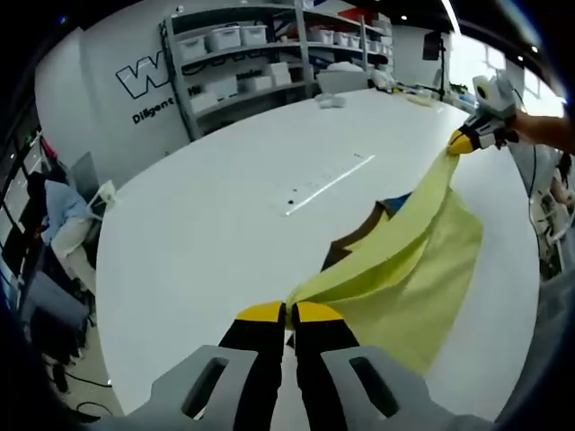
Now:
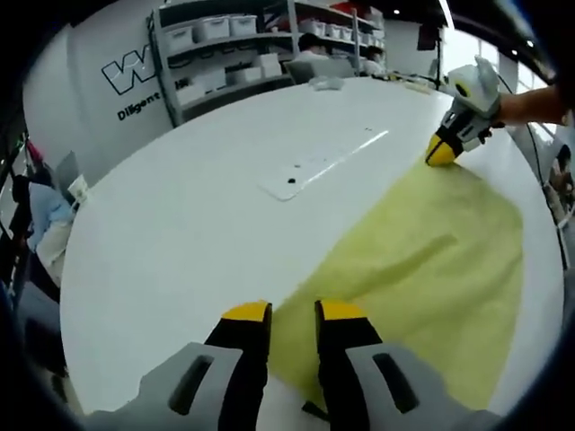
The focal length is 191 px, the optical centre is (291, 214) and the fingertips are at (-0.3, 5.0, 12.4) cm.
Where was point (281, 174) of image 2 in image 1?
[283, 196]
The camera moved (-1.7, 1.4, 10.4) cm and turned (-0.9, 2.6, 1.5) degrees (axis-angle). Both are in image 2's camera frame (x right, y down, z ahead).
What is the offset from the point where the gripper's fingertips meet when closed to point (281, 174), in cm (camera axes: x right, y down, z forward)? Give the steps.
In image 1: (283, 196)
Lens distortion: small
Corrected for the turn = (283, 196) rotated by (0.9, -2.6, -1.5) degrees = (274, 193)
Parallax in y = 193 - 174 = 19 px
Pixels from centre = 193 - 214 = -21 px
Depth = (focal length × move down - pixels from centre × move ahead) / parallax = (191 × 1.4 - (-21) × 10.4) / 19 = (267.4 - (-218.4)) / 19 = 485.8 / 19 = 25.6 cm
Right of the camera ≈ -1.3 cm
Down from the camera ≈ -5.5 cm
Offset = (right, down, depth) - fingertips = (-1.3, -5.5, 25.6) - (-0.3, 5.0, 12.4) = (-1.0, -10.5, 13.2) cm
Between the fingers? no
